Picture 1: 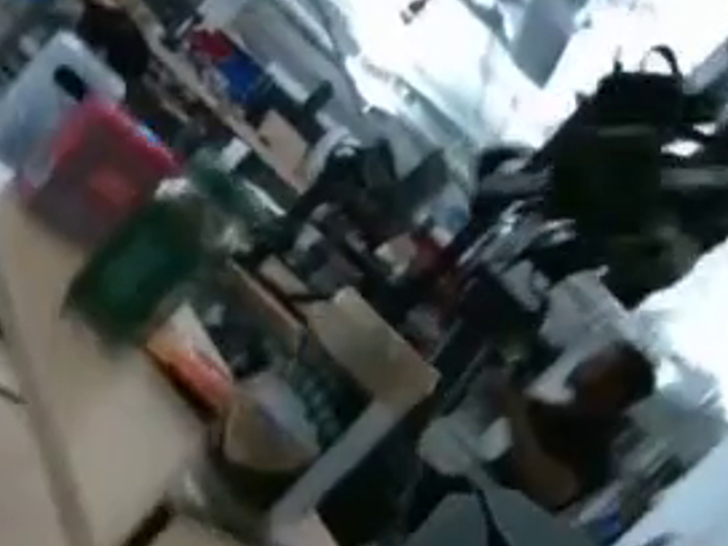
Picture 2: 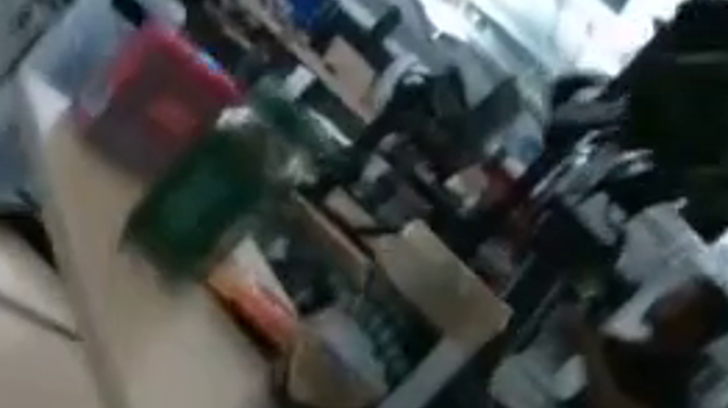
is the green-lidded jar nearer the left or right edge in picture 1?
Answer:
left
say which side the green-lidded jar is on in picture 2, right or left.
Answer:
left
